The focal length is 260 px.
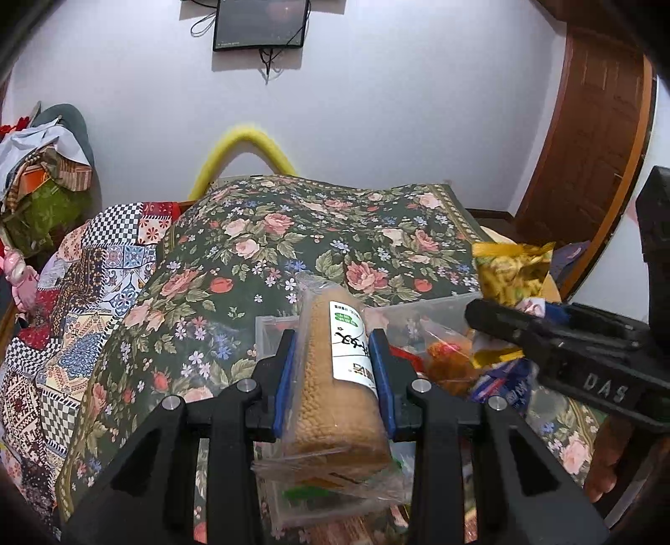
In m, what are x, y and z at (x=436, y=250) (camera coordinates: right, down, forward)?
(0.174, -0.034, 0.417)

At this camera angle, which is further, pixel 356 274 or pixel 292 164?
pixel 292 164

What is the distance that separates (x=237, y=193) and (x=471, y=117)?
151.5 centimetres

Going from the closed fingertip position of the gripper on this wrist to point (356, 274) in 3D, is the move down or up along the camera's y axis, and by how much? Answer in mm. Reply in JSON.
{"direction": "up", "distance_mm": 30}

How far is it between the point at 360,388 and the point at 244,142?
4.195 ft

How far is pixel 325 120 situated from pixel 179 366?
1.237 m

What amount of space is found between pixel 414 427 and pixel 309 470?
0.036 m

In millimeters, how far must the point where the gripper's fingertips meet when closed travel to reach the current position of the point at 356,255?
237

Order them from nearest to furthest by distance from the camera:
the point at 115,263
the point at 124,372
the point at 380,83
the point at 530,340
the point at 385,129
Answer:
the point at 530,340
the point at 124,372
the point at 115,263
the point at 380,83
the point at 385,129

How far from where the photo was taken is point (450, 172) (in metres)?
1.500

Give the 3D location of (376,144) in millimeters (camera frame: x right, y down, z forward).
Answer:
(224, -686, 1264)

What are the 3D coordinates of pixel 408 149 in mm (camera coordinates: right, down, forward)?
(420, -699, 1322)

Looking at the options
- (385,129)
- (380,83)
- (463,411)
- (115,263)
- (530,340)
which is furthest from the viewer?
(385,129)

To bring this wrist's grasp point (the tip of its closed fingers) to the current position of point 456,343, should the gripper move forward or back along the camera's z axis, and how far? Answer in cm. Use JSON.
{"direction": "forward", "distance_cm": 9.2}

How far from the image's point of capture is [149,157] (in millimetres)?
946

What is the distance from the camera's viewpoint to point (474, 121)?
1251 mm

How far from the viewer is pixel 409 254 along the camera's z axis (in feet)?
1.326

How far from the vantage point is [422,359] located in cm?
22.6

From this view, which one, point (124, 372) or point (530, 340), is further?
point (124, 372)

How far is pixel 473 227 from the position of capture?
0.474 metres

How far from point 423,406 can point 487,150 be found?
6.281 feet

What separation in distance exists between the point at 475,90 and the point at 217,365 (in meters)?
1.761

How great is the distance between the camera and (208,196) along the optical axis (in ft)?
1.708

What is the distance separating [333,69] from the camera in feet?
3.074

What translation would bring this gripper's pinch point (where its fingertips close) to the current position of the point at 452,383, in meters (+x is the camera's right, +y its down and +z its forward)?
(0.110, 0.070, 0.076)

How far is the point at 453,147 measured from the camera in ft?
4.479

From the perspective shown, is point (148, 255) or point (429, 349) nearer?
point (429, 349)
